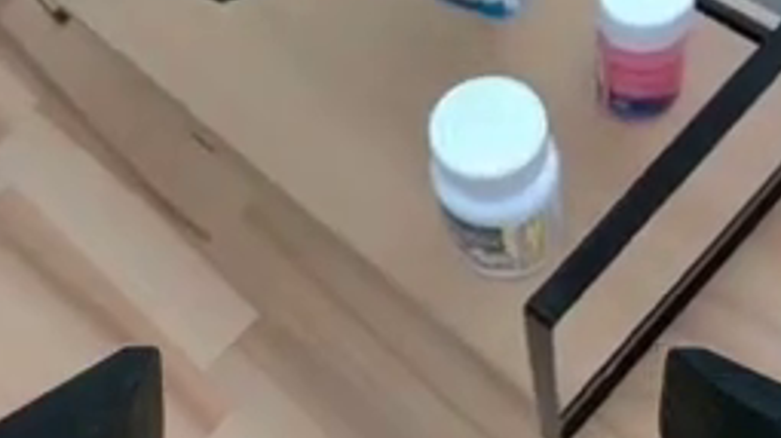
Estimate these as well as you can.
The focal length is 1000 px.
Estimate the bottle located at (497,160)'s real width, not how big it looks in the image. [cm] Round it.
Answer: about 5cm
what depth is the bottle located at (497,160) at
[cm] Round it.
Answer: about 36cm
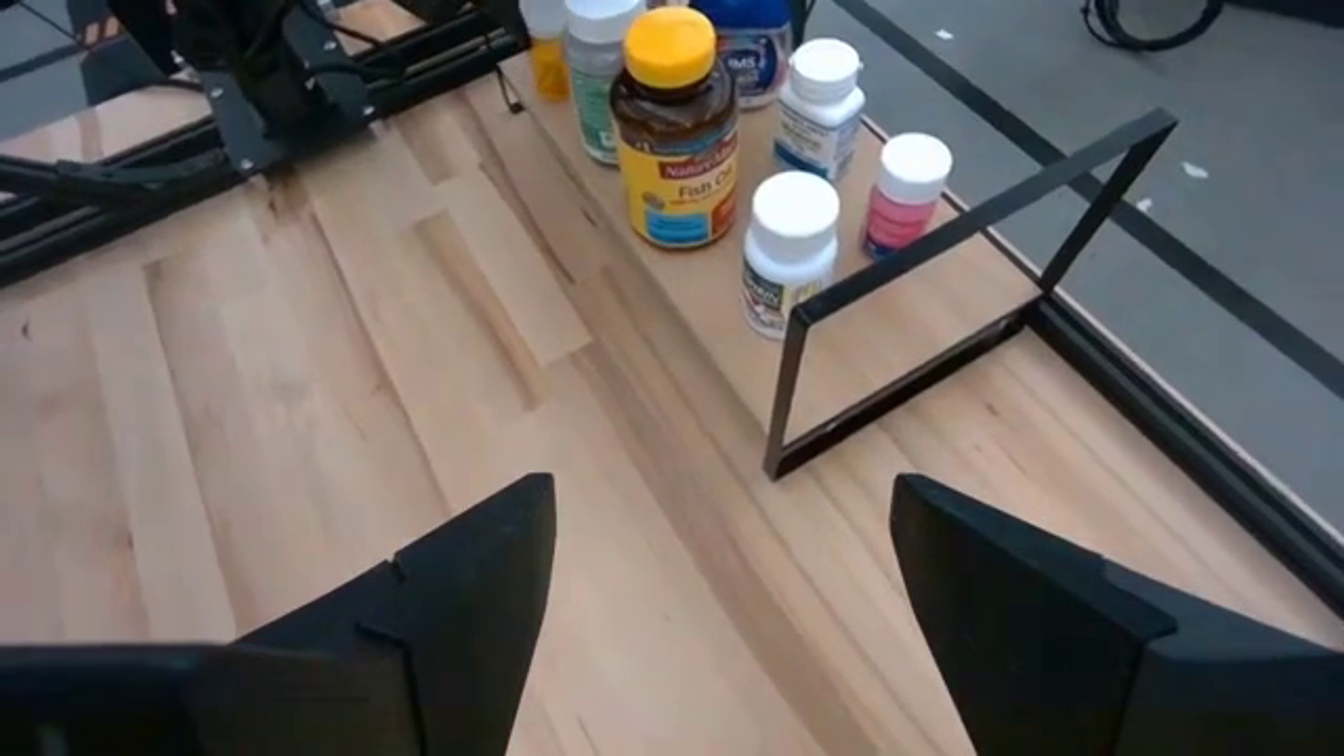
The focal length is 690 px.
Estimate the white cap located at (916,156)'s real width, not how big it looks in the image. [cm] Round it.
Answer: about 4cm
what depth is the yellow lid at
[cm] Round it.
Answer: about 35cm
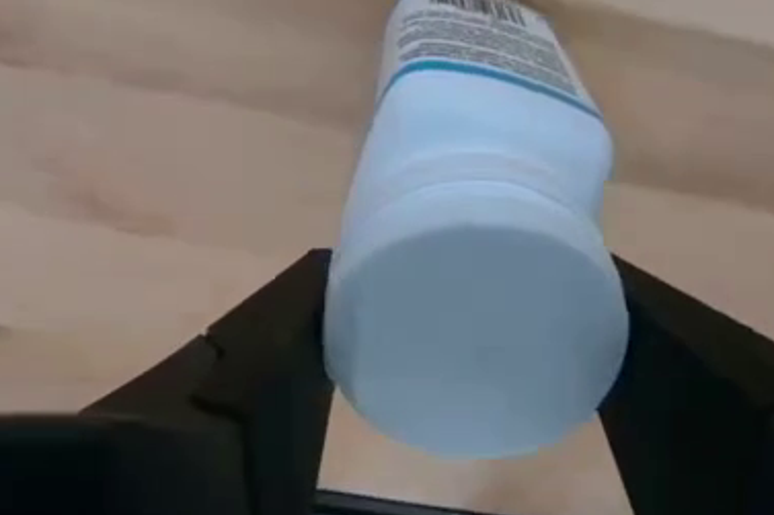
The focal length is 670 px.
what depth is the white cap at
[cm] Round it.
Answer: about 8cm
